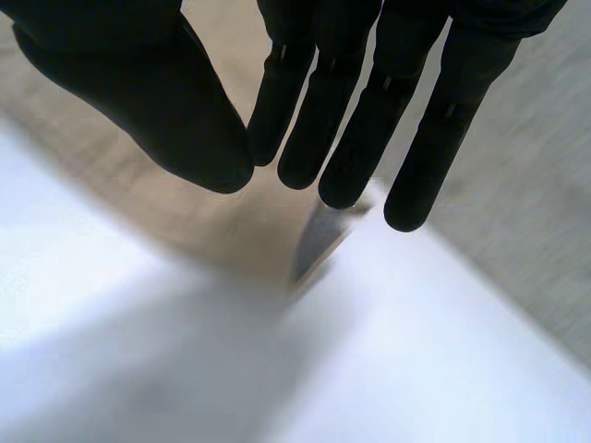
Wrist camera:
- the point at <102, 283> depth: 26.2 cm
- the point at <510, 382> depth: 39.7 cm
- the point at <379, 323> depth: 36.3 cm
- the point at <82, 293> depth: 25.1 cm
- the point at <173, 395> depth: 23.3 cm
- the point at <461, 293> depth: 47.2 cm
